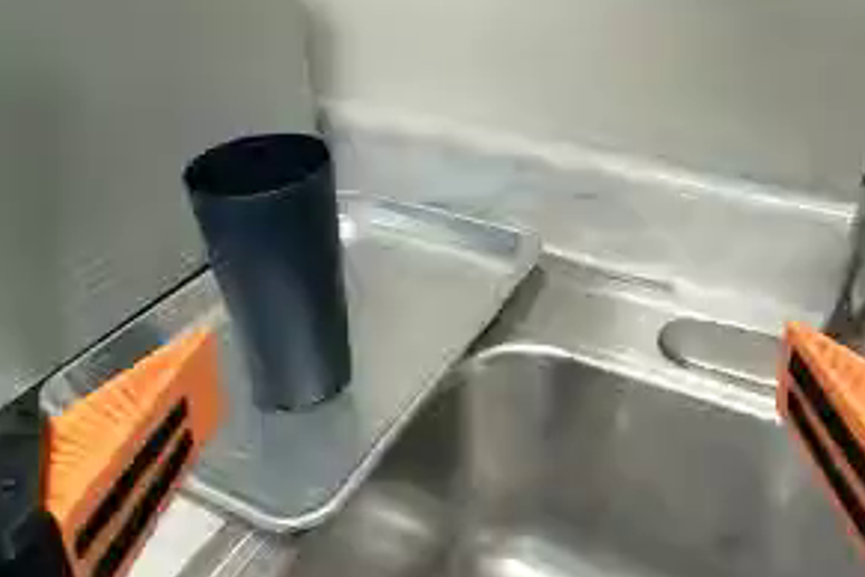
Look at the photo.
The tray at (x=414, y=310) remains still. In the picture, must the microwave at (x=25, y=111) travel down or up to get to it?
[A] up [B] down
B
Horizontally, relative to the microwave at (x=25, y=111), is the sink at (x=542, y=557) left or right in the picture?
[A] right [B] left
A
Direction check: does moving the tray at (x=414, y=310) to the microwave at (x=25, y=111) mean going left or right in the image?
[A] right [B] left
B
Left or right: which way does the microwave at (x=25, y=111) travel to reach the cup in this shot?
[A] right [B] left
A
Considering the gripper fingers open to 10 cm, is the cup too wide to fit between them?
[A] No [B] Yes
A
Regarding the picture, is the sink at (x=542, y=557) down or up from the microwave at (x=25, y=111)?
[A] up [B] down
B
